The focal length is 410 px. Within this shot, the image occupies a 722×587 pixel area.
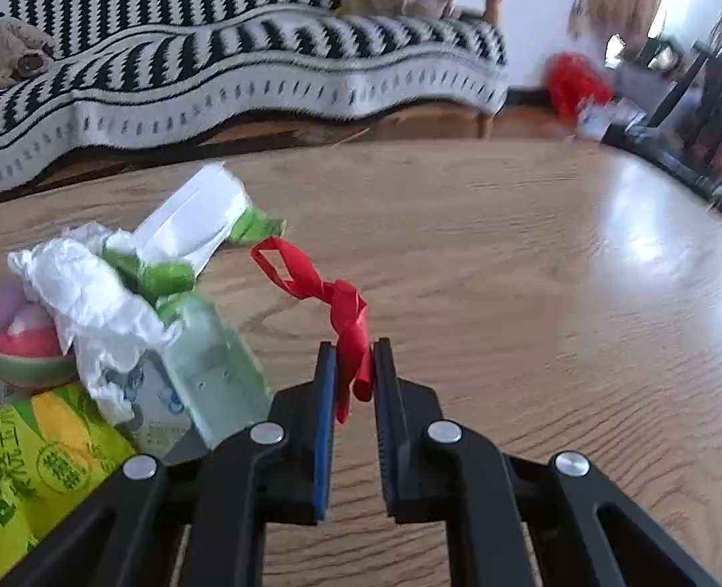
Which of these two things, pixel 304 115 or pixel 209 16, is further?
pixel 209 16

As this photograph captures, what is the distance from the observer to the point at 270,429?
74mm

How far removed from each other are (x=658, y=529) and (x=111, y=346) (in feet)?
0.573

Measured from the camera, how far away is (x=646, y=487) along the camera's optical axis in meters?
0.140

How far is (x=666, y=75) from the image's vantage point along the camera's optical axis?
5.555 feet

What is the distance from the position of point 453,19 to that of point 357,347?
114.8 centimetres

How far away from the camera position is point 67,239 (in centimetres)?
16.2

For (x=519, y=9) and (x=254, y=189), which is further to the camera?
(x=519, y=9)

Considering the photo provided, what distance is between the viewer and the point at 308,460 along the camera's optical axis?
0.228 ft

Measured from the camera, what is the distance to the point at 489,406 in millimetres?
179

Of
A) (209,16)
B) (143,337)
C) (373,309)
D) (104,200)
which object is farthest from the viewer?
(209,16)

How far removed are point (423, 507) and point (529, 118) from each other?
211.0cm

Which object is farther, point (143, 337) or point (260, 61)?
point (260, 61)

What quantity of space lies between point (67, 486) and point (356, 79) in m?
0.896

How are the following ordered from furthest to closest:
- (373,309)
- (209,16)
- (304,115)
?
(209,16)
(304,115)
(373,309)

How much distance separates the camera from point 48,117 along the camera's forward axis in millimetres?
624

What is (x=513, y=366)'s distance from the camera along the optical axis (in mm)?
195

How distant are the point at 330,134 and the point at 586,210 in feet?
2.292

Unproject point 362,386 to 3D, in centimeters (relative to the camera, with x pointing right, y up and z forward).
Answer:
(0.0, -2.4, 10.3)

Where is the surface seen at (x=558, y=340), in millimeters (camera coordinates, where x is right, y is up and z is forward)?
(108, -28, 207)

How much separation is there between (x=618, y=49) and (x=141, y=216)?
109.69 inches

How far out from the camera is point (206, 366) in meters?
0.158

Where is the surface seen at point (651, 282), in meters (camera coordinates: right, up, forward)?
(0.208, 0.003, 0.243)
